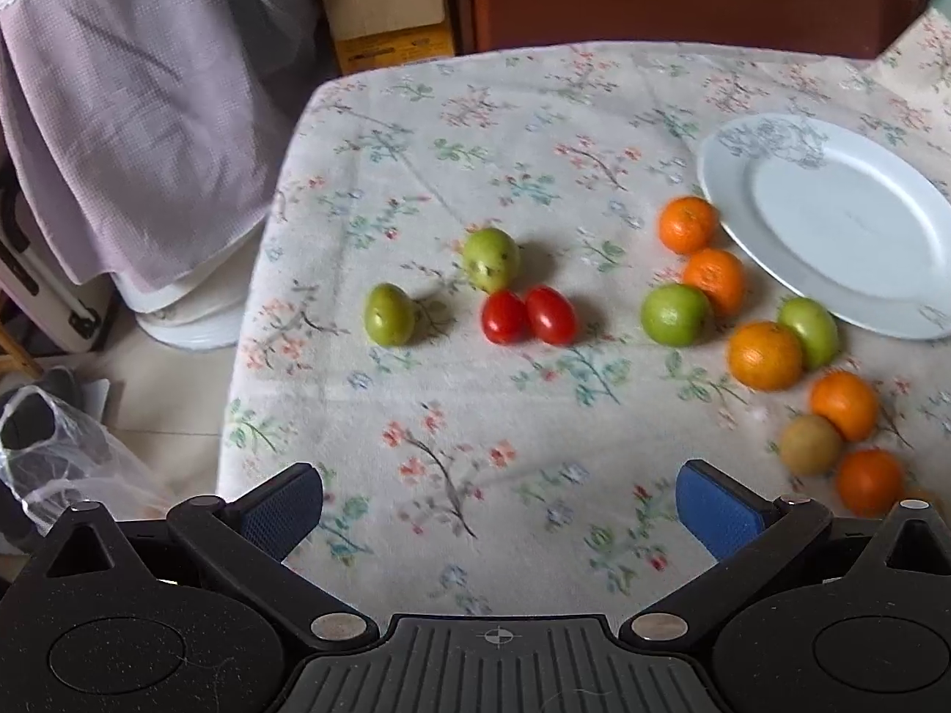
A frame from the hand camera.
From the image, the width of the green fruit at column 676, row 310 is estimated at 3 centimeters.
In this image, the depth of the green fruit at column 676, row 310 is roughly 23 centimeters.
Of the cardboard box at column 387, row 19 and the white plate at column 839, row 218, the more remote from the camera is the cardboard box.
